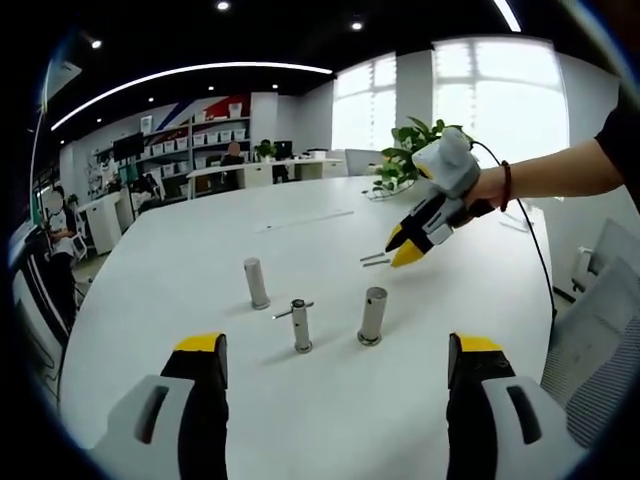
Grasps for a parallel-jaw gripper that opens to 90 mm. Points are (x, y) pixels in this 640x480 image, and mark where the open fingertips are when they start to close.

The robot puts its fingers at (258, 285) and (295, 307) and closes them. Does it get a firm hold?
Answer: No

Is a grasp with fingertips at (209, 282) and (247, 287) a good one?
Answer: No

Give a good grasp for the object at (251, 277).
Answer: [[240, 283], [270, 284]]

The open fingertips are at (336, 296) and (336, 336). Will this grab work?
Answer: No

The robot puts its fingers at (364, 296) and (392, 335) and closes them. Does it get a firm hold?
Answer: Yes

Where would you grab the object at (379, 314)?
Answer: [[358, 321], [386, 312]]

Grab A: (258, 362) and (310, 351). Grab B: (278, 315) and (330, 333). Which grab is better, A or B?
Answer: B

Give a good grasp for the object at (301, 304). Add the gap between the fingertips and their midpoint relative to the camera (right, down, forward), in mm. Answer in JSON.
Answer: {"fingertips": [[274, 356], [310, 307]], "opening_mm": 70, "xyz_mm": [-36, 80, 183]}

